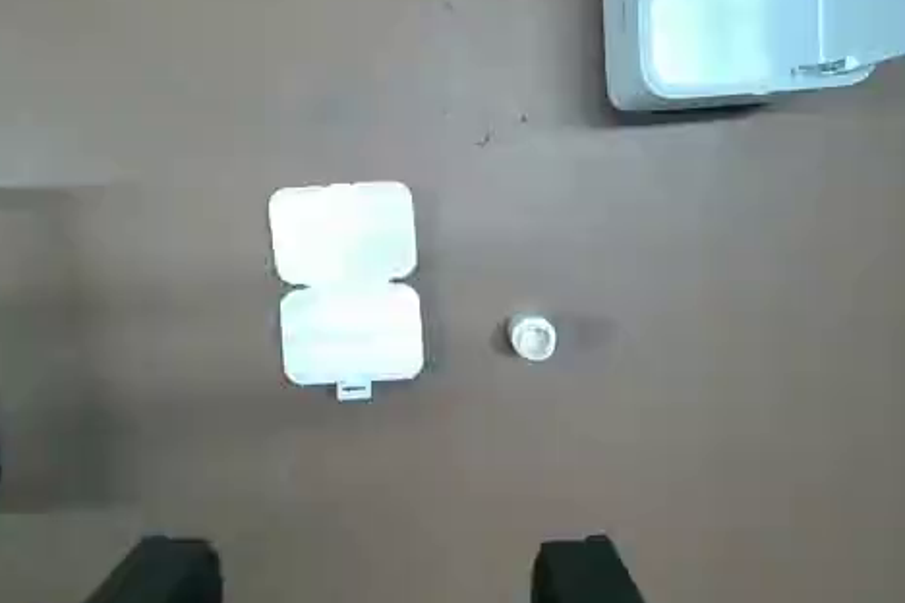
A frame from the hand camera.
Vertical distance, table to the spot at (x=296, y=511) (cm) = 0
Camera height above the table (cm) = 60
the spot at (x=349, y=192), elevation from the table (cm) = 2
